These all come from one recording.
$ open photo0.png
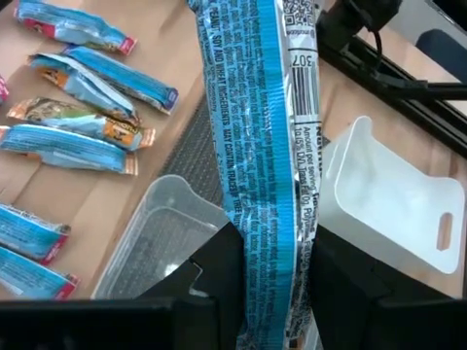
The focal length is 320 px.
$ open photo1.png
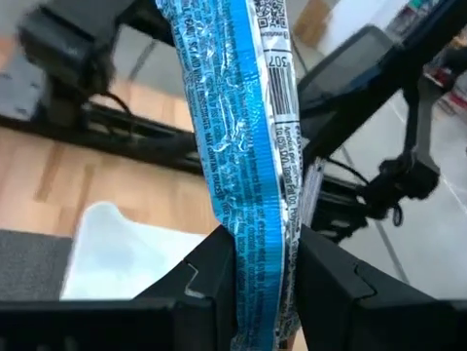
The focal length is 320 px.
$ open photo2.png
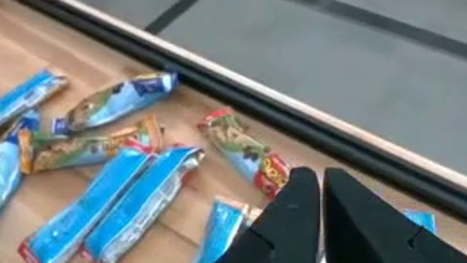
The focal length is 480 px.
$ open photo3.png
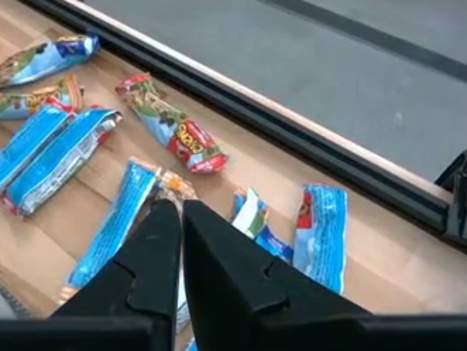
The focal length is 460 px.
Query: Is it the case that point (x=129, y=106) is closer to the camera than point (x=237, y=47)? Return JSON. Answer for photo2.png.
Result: {"answer": true}
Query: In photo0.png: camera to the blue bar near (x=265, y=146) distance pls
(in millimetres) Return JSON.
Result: {"answer_mm": 83}
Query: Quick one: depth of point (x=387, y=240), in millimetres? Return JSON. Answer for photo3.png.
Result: {"answer_mm": 378}
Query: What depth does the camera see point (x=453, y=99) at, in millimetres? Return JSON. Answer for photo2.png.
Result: {"answer_mm": 1499}
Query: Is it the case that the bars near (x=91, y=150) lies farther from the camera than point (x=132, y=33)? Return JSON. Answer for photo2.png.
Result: {"answer": false}
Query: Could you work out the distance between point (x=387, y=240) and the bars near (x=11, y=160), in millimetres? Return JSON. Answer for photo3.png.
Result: {"answer_mm": 307}
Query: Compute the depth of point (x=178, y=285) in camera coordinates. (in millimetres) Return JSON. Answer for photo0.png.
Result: {"answer_mm": 62}
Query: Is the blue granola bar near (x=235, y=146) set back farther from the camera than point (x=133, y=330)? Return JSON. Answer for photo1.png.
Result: {"answer": true}
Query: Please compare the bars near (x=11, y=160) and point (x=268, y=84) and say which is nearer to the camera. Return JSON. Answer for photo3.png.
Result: {"answer": "bars near (x=11, y=160)"}
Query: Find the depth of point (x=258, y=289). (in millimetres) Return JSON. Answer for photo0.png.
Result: {"answer_mm": 86}
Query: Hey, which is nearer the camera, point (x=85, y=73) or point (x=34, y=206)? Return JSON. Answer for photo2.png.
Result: {"answer": "point (x=34, y=206)"}
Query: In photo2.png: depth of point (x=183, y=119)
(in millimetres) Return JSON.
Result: {"answer_mm": 479}
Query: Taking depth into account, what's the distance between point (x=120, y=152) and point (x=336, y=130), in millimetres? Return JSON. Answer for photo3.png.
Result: {"answer_mm": 1156}
